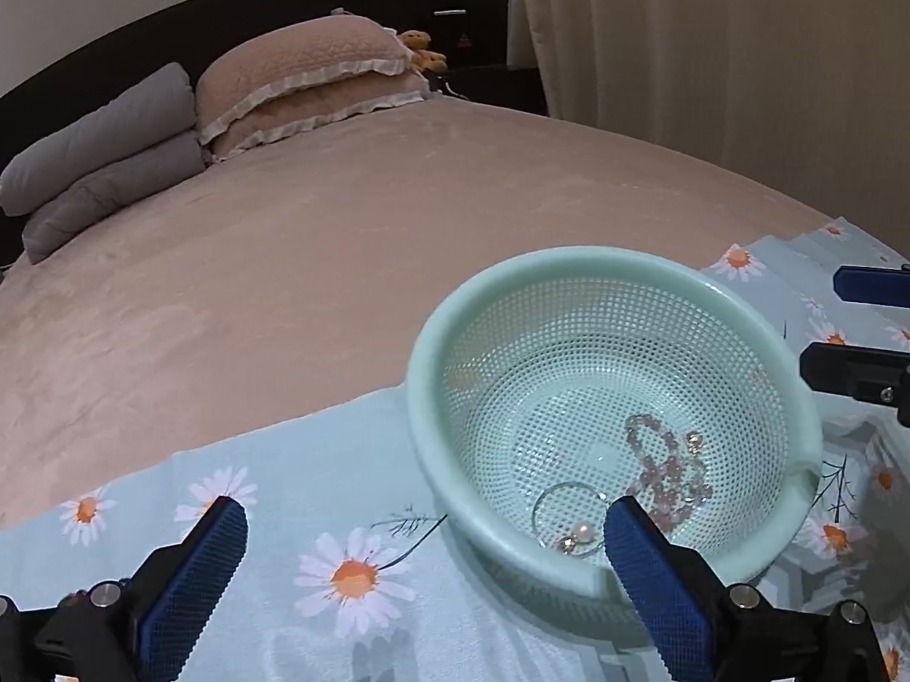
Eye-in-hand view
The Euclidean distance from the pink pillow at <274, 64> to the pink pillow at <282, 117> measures 7 inches.
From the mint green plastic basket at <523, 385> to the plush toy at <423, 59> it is 64 inches.
